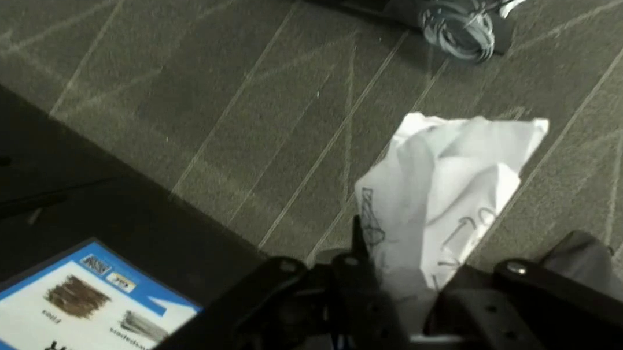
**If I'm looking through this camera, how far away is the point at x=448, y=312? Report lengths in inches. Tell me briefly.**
The depth is 4.7 in.

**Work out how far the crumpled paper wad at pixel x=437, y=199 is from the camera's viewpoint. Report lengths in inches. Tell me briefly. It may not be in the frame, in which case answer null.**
It's about 5.1 in away.

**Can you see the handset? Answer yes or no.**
No.

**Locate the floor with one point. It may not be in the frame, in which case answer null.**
x=250, y=147

